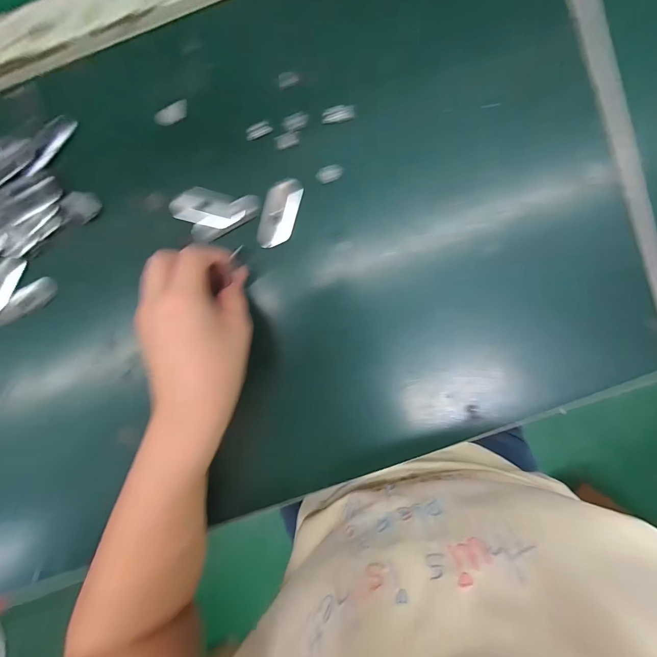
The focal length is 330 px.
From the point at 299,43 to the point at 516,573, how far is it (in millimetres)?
440

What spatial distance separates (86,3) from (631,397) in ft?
4.589

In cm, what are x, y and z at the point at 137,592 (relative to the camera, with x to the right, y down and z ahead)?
(-13.1, 18.2, 23.0)

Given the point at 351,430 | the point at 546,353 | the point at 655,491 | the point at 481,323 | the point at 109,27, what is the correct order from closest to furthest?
the point at 109,27
the point at 546,353
the point at 481,323
the point at 351,430
the point at 655,491

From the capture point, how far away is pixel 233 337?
22.2 cm

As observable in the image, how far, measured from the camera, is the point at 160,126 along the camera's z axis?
26.7 cm

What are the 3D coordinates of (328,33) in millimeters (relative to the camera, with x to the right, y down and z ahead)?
(0, -270, 306)

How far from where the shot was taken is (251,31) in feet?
0.925

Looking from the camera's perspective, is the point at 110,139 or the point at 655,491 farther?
the point at 655,491

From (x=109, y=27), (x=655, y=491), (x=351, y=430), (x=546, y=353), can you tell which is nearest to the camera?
(x=109, y=27)

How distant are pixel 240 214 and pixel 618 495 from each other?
55.89 inches

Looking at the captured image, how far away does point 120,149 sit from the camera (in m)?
0.270

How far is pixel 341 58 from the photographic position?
31.7 cm

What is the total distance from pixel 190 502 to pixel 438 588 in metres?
0.179

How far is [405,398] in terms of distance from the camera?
533mm

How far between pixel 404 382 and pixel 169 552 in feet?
1.258

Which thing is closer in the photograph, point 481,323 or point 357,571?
point 357,571

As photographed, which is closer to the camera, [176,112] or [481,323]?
[176,112]

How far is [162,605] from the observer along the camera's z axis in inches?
9.59

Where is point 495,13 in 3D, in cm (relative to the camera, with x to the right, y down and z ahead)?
(13.9, -26.3, 27.8)

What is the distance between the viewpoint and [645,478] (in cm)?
102.8

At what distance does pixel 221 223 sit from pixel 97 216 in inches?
4.08

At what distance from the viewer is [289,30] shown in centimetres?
29.6
